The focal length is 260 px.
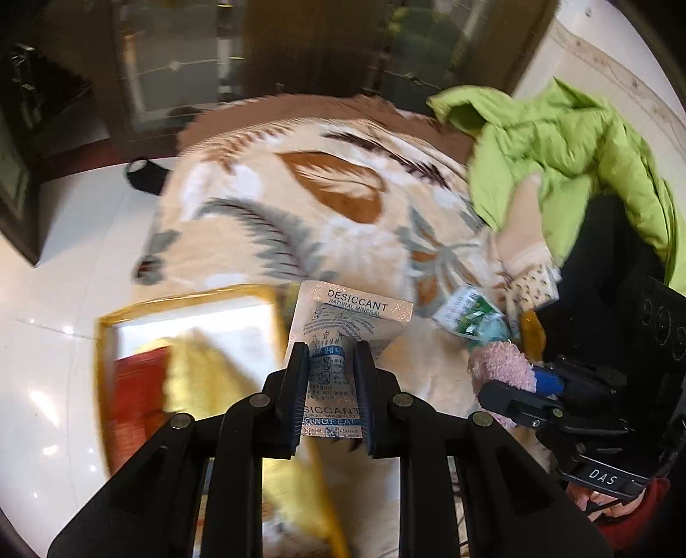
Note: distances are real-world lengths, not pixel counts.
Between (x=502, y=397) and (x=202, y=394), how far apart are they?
7.56 inches

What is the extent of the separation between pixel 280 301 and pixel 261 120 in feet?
1.040

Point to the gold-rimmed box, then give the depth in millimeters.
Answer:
[107,322], 189 millimeters

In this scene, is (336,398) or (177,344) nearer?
(336,398)

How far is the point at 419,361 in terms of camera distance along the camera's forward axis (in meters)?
0.256

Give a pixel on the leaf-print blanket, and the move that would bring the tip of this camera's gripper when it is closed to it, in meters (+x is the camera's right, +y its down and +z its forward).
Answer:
(300, 206), offset (-0.035, -0.123, 0.175)

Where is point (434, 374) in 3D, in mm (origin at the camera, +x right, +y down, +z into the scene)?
(111, 99, 255)

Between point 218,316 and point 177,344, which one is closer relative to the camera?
point 177,344

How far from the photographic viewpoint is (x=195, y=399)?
0.155 meters

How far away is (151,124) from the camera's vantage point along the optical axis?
756mm

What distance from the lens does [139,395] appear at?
0.156 m

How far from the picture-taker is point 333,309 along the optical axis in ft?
0.435

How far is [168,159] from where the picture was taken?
89.0 cm

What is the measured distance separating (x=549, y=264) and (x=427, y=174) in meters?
0.254

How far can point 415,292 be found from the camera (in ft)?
0.943

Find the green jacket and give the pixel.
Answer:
(566, 142)

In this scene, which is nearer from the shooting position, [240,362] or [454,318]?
[240,362]

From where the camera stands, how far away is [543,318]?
0.942ft

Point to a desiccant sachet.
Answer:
[343, 326]

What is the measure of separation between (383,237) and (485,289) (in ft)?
0.541

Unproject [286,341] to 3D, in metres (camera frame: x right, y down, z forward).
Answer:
(-0.034, 0.047, 0.199)
